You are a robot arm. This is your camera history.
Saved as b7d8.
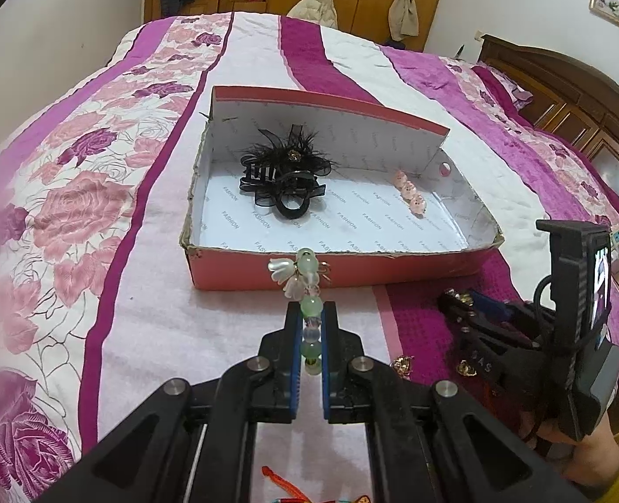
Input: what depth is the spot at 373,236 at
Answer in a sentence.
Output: I'd estimate 24.3 centimeters.
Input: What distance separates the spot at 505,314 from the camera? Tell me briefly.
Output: 18.1 centimeters from the camera.
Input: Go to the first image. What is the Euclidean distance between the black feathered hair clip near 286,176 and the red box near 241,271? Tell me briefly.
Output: Best guess: 9.9 centimeters.
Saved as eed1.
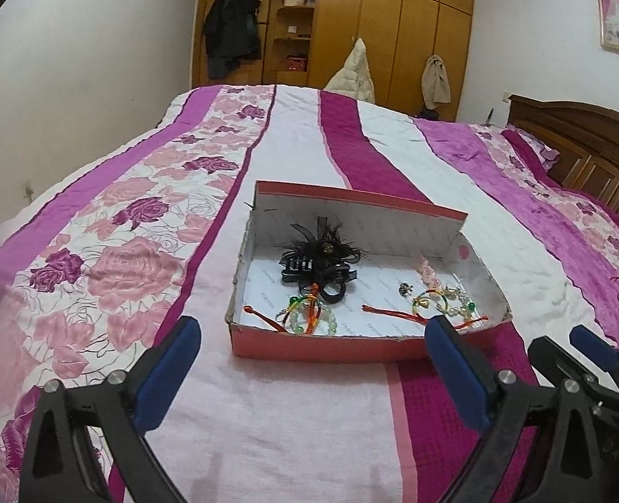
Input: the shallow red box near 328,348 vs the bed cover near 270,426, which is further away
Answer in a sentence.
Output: I think the shallow red box.
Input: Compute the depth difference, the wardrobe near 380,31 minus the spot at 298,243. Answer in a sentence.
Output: It's 154.0 centimeters deeper.
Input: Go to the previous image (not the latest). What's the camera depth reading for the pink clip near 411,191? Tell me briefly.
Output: 28.6 centimeters, roughly.
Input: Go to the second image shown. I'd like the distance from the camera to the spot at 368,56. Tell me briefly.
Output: 199.9 centimeters or so.
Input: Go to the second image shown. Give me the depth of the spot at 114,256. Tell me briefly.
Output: Roughly 27.5 centimeters from the viewpoint.
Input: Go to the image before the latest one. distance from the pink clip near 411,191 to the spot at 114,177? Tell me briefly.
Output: About 32.5 centimeters apart.
